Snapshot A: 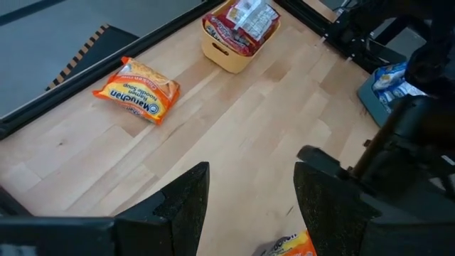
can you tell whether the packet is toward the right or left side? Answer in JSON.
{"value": "left"}

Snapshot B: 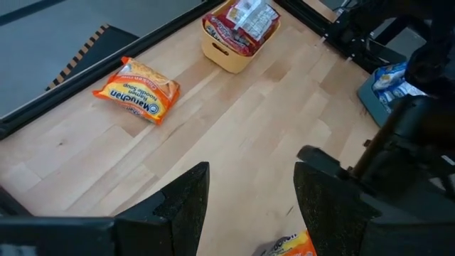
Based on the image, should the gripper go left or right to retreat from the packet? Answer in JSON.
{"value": "right"}

